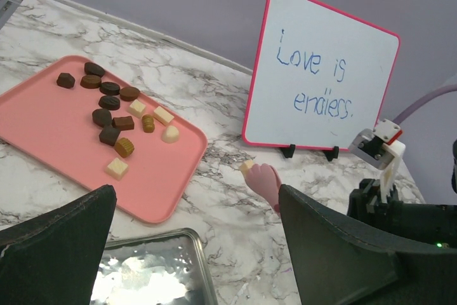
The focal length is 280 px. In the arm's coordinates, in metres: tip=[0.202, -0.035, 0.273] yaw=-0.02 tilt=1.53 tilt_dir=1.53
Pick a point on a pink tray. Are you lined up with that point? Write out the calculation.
Pink tray: at (37, 115)
Spot straight below the gripper: (115, 289)
Gap right in the image ≈ -0.163 m
Gap up in the image ≈ 0.230 m
Image right, in the arm's axes = (cos(yaw), sin(yaw)) = (cos(-0.02), sin(-0.02)) = (1.000, -0.020)
Image up, in the arm's axes = (-sin(yaw), cos(yaw)) = (0.020, 1.000)
Move = gap right * image right + gap up * image up = -0.163 * (1.000, -0.020) + 0.230 * (0.020, 1.000) = (-0.158, 0.233) m
New position = tip + move = (0.202, -0.035) + (-0.158, 0.233) = (0.044, 0.198) m
Distance to move = sqrt((-0.158)^2 + 0.233^2) = 0.282 m
Lined up (within 0.02 m)? 0.282 >= 0.02, so no
